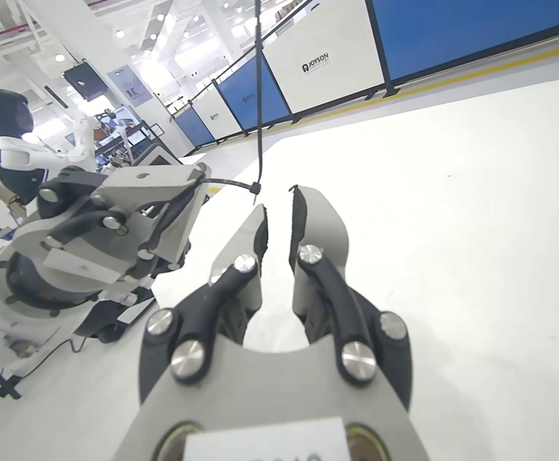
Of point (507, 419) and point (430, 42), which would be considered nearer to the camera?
point (507, 419)

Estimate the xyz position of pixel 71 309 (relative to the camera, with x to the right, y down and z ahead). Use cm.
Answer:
(-17.0, 6.3, 20.0)

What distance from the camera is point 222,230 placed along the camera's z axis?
1.566ft

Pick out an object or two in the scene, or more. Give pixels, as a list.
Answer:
- black zip tie (259, 108)

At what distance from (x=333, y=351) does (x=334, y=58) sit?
9.395 ft

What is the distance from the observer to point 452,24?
1.415 m

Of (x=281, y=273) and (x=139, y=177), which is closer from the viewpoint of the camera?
(x=139, y=177)

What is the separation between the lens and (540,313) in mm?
149

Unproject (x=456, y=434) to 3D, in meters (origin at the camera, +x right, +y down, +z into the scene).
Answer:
(0.107, 0.121, 0.141)

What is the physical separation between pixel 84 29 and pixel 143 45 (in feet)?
6.927

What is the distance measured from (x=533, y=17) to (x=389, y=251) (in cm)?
228.9

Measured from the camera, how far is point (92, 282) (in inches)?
6.76

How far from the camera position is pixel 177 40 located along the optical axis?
424.9cm

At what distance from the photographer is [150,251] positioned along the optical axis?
0.129 m

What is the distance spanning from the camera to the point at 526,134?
0.240 m

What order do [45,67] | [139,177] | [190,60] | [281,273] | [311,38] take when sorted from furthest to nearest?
1. [190,60]
2. [45,67]
3. [311,38]
4. [281,273]
5. [139,177]

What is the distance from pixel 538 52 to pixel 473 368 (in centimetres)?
242.2

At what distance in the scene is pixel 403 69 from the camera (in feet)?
6.040
